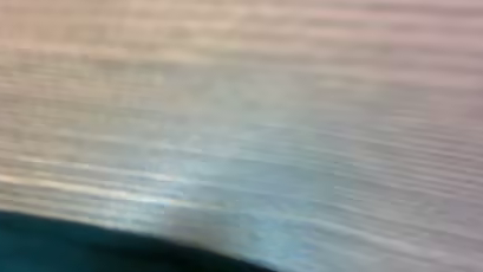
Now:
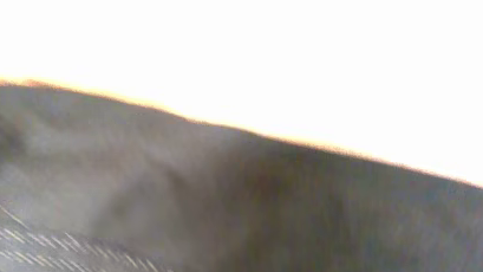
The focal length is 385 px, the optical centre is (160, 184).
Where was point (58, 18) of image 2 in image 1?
out of view
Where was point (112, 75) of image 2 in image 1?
out of view
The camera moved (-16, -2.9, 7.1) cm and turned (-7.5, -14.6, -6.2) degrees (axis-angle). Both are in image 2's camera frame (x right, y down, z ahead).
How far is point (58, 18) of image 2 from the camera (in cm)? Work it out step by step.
In image 1: out of view, so can't triangulate
Depth ~ 17.2 cm
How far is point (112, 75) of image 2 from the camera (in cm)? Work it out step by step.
In image 1: out of view, so can't triangulate
Depth ~ 15.9 cm
